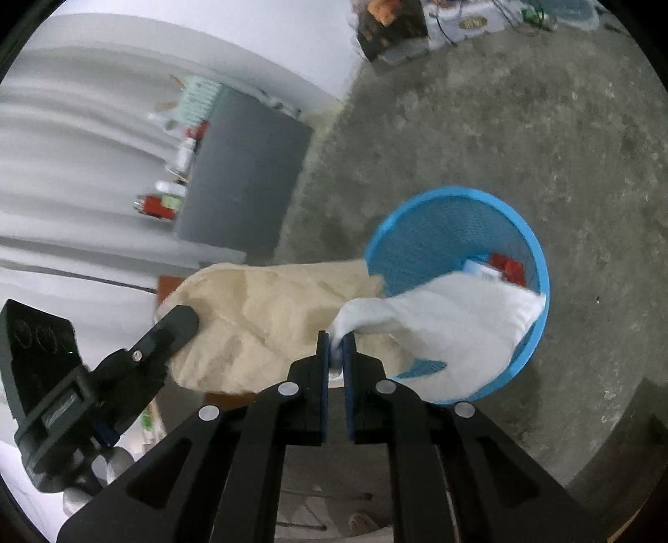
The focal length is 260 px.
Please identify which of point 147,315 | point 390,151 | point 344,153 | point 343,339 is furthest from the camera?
point 147,315

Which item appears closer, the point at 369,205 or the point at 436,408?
the point at 436,408

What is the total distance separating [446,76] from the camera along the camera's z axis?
0.451m

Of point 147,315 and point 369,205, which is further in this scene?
point 147,315

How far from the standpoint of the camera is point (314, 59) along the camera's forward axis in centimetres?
68.9

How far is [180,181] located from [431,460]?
949mm

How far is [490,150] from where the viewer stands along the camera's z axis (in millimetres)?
387

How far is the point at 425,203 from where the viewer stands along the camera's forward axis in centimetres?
28.9

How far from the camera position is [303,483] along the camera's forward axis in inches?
27.92

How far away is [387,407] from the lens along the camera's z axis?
69mm

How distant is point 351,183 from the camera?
69.8 centimetres

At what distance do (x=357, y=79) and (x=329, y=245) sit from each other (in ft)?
1.994

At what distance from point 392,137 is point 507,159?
322 mm

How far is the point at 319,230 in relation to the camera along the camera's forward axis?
79.5 centimetres

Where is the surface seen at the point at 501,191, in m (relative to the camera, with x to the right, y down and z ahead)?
(0.305, -0.147, 0.373)

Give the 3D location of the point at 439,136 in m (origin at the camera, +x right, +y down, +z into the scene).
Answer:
(0.240, -0.307, 0.481)

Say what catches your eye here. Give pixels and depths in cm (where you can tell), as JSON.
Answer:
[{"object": "blue mesh trash basket", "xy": [443, 217]}, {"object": "grey cabinet", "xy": [246, 167], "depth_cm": 82.4}, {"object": "white crumpled paper", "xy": [451, 318]}, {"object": "brown paper", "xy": [267, 318]}]

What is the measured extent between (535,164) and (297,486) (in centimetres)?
121.2
